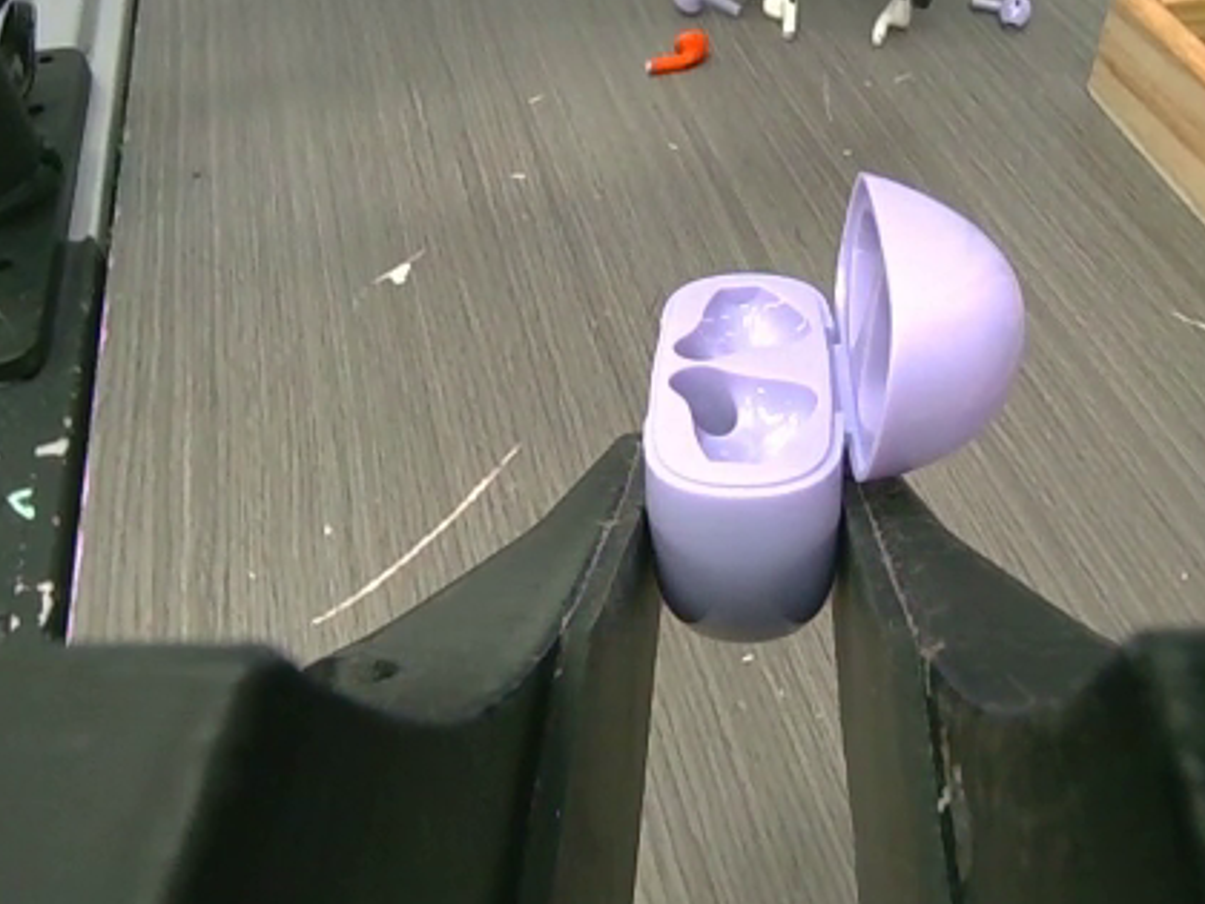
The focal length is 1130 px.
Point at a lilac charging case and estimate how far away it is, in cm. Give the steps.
Position in the image: (781, 388)
Endpoints: (655, 552), (960, 216)
Span in the image = √((960 − 655)² + (552 − 216)²) = 454 px
True span ≈ 4.6 cm
Distance = focal length × true span ÷ span in the image = 1130 × 4.6 ÷ 454 = 11.4 cm
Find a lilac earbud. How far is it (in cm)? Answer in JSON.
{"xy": [1017, 12], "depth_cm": 55.1}
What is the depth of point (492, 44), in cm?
52.1
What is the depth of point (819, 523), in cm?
11.1
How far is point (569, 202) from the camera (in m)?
0.440
